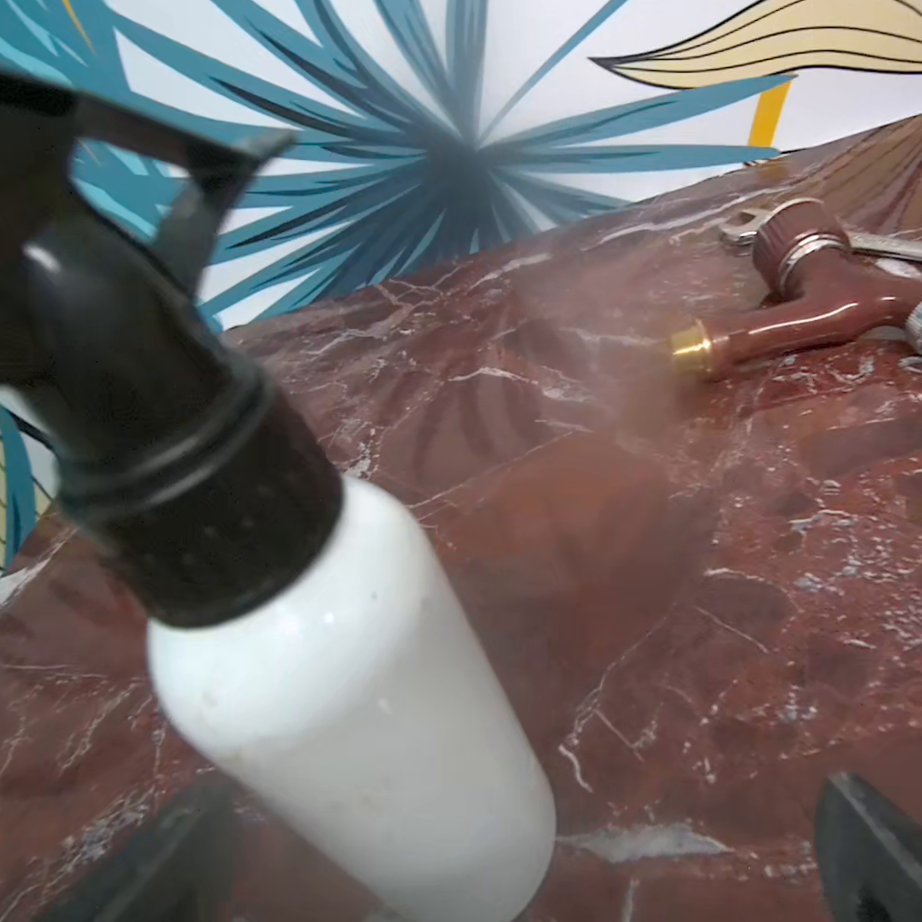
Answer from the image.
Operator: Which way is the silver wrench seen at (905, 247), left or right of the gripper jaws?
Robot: Aligning the TCP with the silver wrench seen at (905, 247) requires a shift to the right.
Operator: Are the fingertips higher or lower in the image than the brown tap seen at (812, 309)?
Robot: In the image, the fingertips appear lower than the brown tap seen at (812, 309).
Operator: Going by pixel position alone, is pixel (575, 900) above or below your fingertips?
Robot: Pixel (575, 900) appears below the fingertips in the photo.
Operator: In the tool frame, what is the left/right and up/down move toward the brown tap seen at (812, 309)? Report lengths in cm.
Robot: In the tool frame, pointing the fingers straight at the brown tap seen at (812, 309) calls for a shift of 12.1 cm to the right and 2.5 cm up.
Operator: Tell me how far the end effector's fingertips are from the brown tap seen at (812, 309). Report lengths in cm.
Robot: The brown tap seen at (812, 309) is located 22.6 cm from the end effector's fingertips.
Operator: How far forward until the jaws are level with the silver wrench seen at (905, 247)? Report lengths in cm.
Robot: Along where the gripper points, the separation between its tips and the silver wrench seen at (905, 247) is 24.2 cm.
